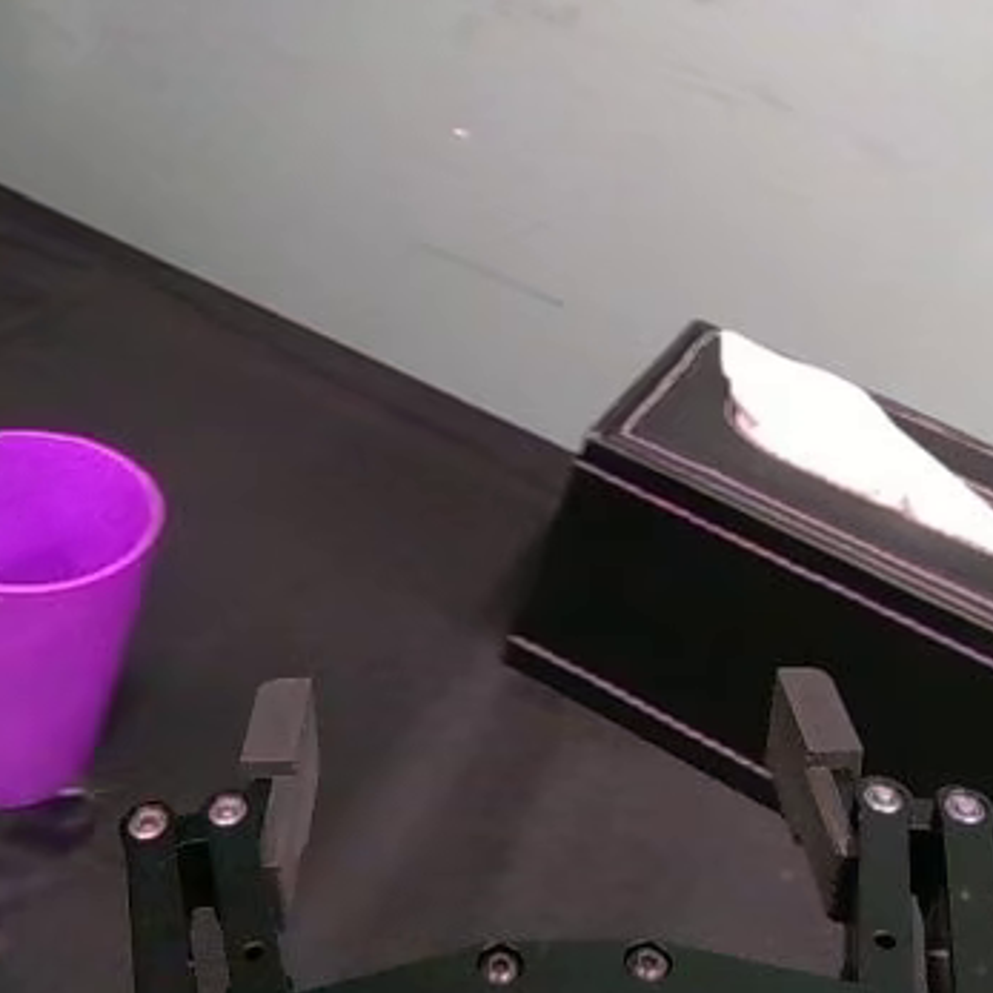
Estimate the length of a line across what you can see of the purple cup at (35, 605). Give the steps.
Actual size ~ 9.4 cm
Endpoints: (5, 429), (66, 785)
Size in pixels = sqrt((66 - 5)**2 + (785 - 429)**2) = 361 px
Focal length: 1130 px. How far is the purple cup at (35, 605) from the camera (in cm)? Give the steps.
Distance = focal length * actual size / size in pixels = 1130 * 9.4 / 361 = 29.4 cm
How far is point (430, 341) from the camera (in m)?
0.842
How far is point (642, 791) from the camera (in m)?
0.355
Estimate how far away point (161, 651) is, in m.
0.353
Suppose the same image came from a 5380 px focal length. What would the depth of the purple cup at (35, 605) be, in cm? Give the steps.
Distance = focal length * actual size / size in pixels = 5380 * 9.4 / 361 = 140.1 cm
